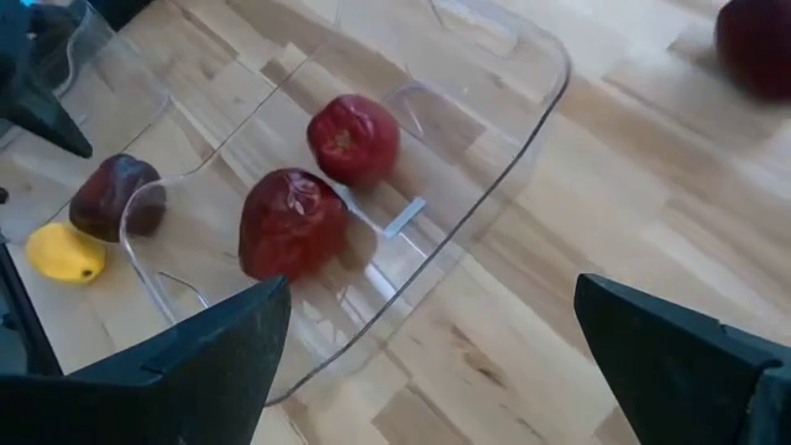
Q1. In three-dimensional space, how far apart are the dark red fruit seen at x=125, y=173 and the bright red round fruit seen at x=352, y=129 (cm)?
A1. 22.6

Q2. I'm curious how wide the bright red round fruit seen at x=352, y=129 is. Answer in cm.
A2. 6.3

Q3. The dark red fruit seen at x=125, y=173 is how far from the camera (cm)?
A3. 35.0

